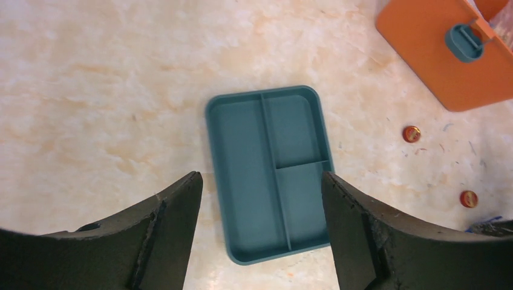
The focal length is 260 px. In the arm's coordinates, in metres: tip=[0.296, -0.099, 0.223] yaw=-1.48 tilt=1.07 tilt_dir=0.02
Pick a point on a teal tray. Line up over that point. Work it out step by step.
Teal tray: pixel (266, 175)
Where the gripper would land: (240, 189)
Offset right in the picture ≈ 0.036 m
Offset up in the picture ≈ 0.019 m
Picture right, in the arm's axes = (cos(yaw), sin(yaw)) = (cos(-1.48), sin(-1.48)) = (0.091, -0.996)
Picture up, in the arm's axes = (-sin(yaw), cos(yaw)) = (0.996, 0.091)
Move = offset right × picture right + offset up × picture up = 0.036 × (0.091, -0.996) + 0.019 × (0.996, 0.091) = (0.022, -0.034) m
Target = tip + move = (0.296, -0.099) + (0.022, -0.034) = (0.318, -0.133) m
Distance to move = √(0.022² + (-0.034)²) = 0.040 m
Already lined up (within 0.02 m)? 0.040 ≥ 0.02, so no
